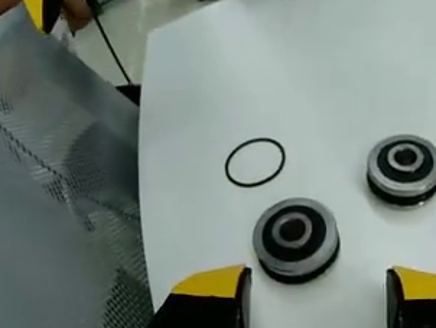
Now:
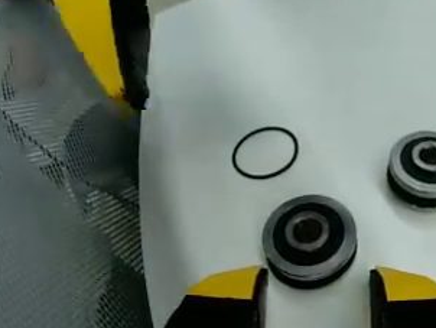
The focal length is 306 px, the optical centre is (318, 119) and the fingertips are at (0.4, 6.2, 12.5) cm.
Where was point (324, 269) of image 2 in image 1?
[309, 264]
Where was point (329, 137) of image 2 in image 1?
[313, 145]
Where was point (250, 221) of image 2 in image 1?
[242, 225]
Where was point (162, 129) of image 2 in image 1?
[156, 141]
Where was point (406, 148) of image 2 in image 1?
[382, 151]
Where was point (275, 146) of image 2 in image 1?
[263, 156]
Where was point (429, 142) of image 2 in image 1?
[404, 145]
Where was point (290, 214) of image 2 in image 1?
[277, 216]
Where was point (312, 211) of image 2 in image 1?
[297, 212]
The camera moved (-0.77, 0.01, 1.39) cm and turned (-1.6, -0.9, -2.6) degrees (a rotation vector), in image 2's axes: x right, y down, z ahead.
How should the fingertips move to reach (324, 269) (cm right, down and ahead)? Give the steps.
Match in image 1: (309, 264)
Lens distortion: too large to triangulate
Depth by eye ≈ 11.4 cm
Right of the camera ≈ 0.3 cm
Down from the camera ≈ 6.1 cm
From the fingertips = (right, down, depth) - fingertips = (0.3, 6.1, 11.4) - (0.4, 6.2, 12.5) = (-0.1, -0.1, -1.1) cm
Between the fingers? yes
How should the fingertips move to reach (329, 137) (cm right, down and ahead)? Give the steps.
Match in image 1: (313, 145)
Lens distortion: small
With the camera's turn undone = (313, 145) rotated by (1.6, 0.9, 2.6) degrees = (317, 136)
Shift in x = 317 - 329 = -12 px
Pixels from centre = 317 - 318 = -1 px
Depth = (focal length · move right - pixels from centre · move ahead) / shift = (306 · (-0.77) - (-1) · 1.39) / (-12) = (-235.62 - (-1.39)) / (-12) = -234.23 / (-12) = 19.5 cm
Right of the camera = (x - centre x) · depth / focal length = (329 - 318) · 19.5 / 306 = 0.7 cm
Down from the camera = (y - centre y) · depth / focal length = (137 - 119) · 19.5 / 306 = 1.1 cm
From the fingertips = (right, down, depth) - fingertips = (0.7, 1.1, 19.5) - (0.4, 6.2, 12.5) = (0.3, -5.1, 7.0) cm
Between the fingers? no
